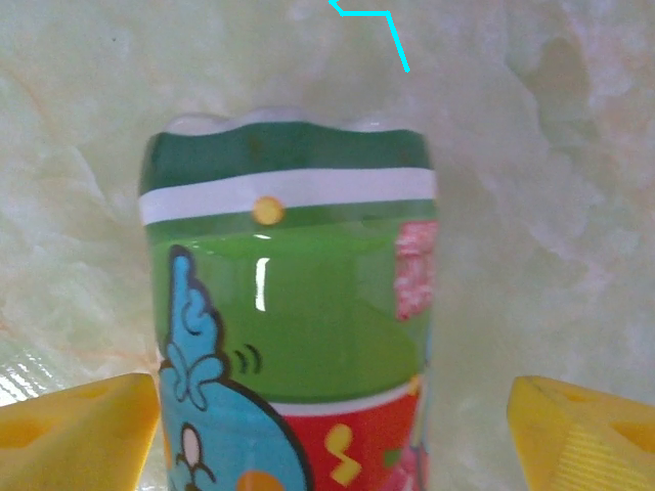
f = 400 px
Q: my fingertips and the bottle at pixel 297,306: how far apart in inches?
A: About 1.3 inches.
